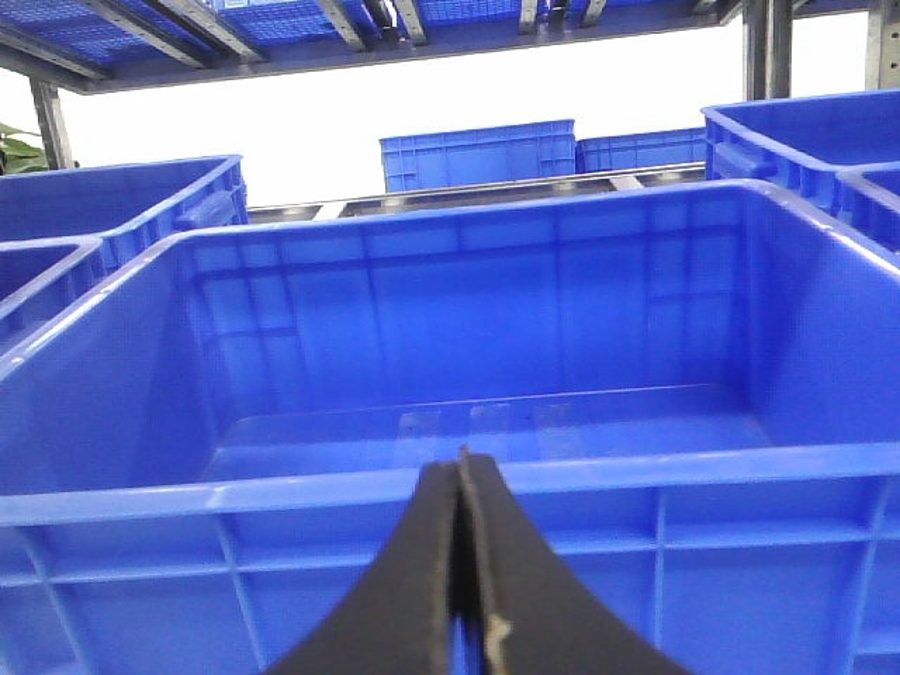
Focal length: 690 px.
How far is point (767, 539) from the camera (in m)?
0.216
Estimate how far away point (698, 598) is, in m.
0.229
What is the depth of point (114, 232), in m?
0.535
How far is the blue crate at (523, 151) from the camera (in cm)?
149.9
